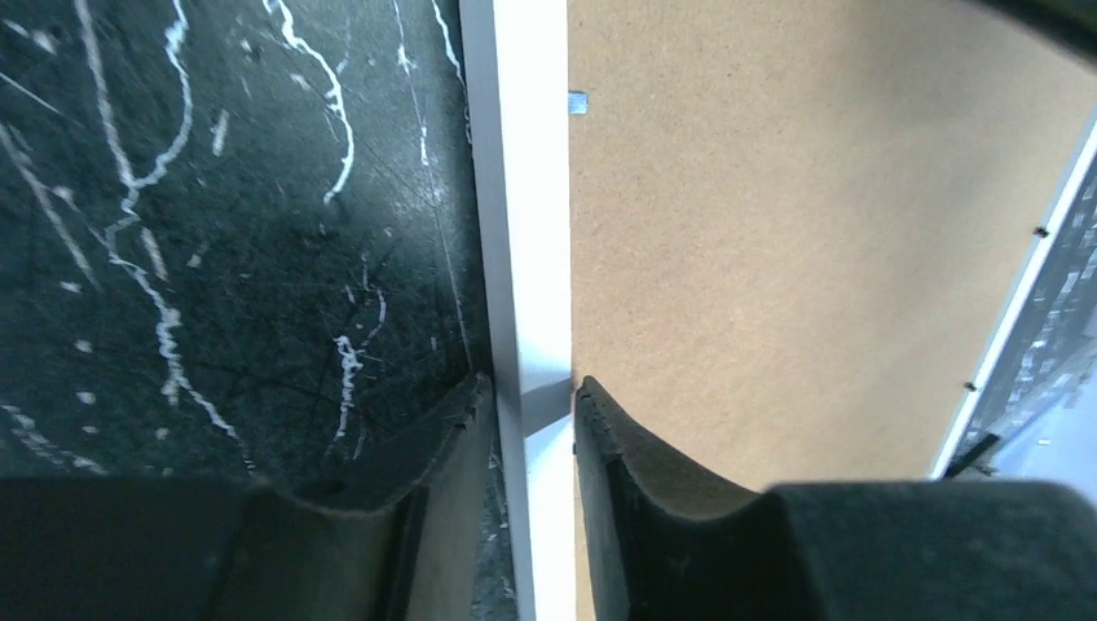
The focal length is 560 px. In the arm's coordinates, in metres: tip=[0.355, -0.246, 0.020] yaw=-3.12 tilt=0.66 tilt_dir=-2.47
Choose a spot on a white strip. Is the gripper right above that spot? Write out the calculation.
White strip: pixel (992, 348)
Spot straight below the gripper: (529, 382)
Gap right in the image ≈ 0.337 m
Gap up in the image ≈ -0.095 m (measured in the arm's xy plane; from this camera angle, the point appears above the landing spot)
Image right, in the arm's axes = (cos(yaw), sin(yaw)) = (cos(-3.12), sin(-3.12)) = (-1.000, -0.022)
Image up, in the arm's axes = (-sin(yaw), cos(yaw)) = (0.022, -1.000)
Move = gap right * image right + gap up * image up = 0.337 * (-1.000, -0.022) + (-0.095) * (0.022, -1.000) = (-0.339, 0.088) m
Target = tip + move = (0.355, -0.246) + (-0.339, 0.088) = (0.016, -0.158) m
Length of the move = sqrt((-0.339)^2 + 0.088^2) = 0.350 m
Lined up (within 0.02 m)? 0.350 >= 0.02, so no
